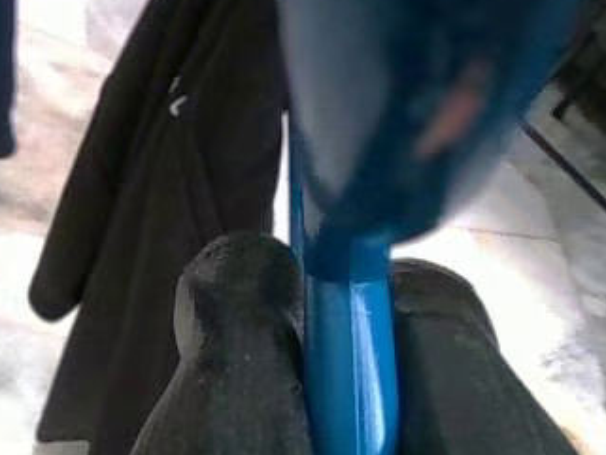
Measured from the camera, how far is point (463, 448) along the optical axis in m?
0.062

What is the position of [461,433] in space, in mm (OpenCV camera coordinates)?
(13, 17, 63)

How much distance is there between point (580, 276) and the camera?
1.259 m

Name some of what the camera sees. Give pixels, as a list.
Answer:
- glossy blue hanger [352,412]

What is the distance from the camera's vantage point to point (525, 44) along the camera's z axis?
0.069 metres

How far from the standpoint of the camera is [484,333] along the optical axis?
79mm

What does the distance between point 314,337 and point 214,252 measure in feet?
0.082

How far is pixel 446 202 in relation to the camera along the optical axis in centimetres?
7.5

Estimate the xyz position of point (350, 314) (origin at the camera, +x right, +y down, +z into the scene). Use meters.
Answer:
(0.004, 0.008, 0.071)

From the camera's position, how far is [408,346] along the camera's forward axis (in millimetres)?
74

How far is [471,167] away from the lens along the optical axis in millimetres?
77

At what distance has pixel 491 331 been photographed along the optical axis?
80 mm

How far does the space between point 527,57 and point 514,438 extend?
34 mm

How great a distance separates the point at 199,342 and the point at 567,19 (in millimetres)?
46
